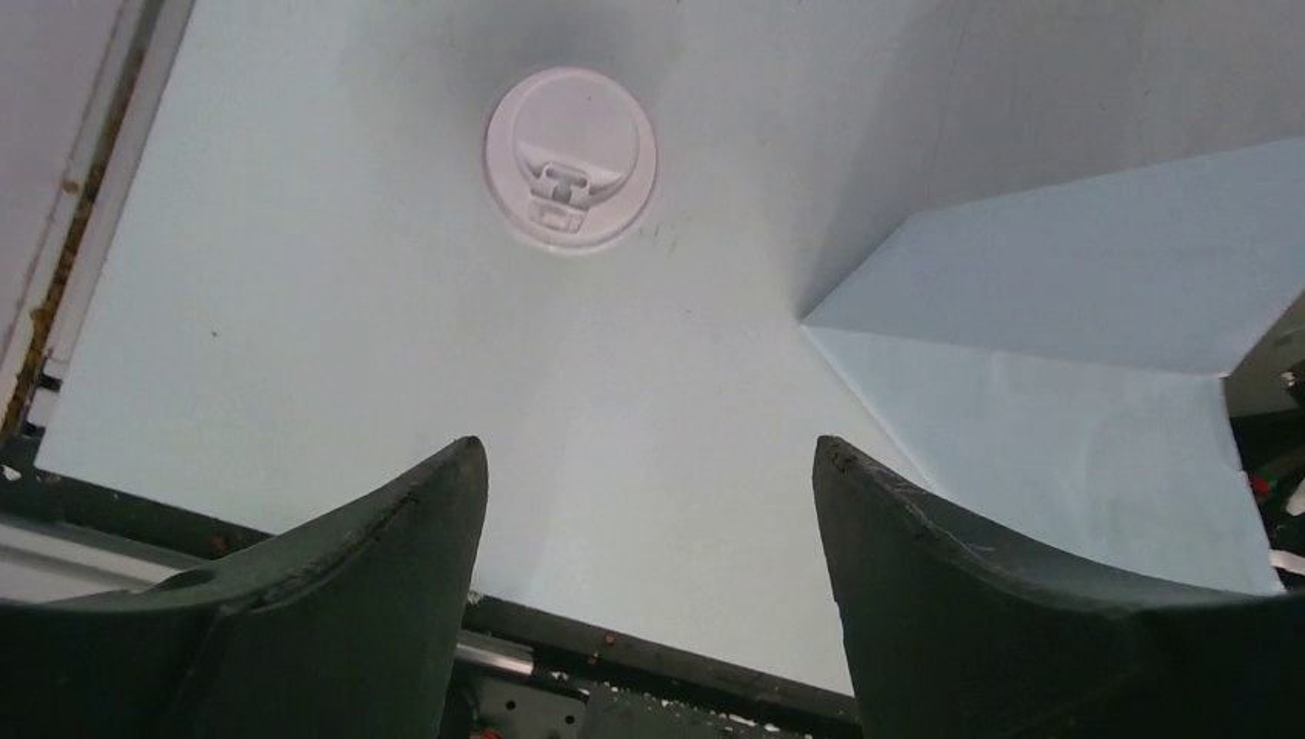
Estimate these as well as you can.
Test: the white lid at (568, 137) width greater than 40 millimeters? Yep
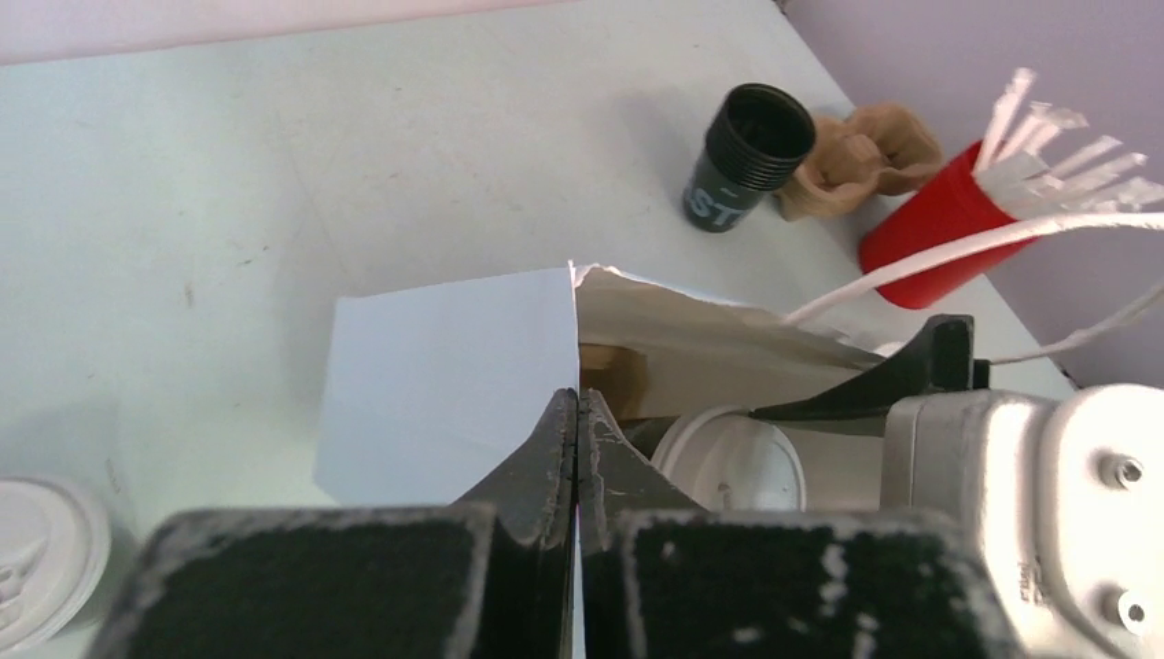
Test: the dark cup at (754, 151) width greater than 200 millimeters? Nope
